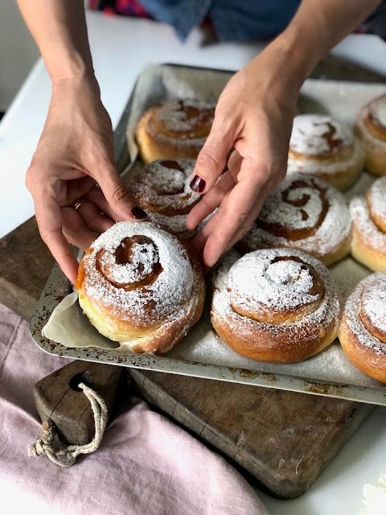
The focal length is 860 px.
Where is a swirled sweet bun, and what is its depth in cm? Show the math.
Position in the image: (141, 286)
Edge pixels: (100, 235), (181, 336)
Span in pixels = sqrt((181 - 100)**2 + (336 - 235)**2) = 129 px
Physical span ~ 9.5 cm
Depth = focal length * physical span / span in pixels = 860 * 9.5 / 129 = 63.3 cm
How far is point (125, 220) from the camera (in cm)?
67.7
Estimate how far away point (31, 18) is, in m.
0.700
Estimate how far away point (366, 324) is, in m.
0.635
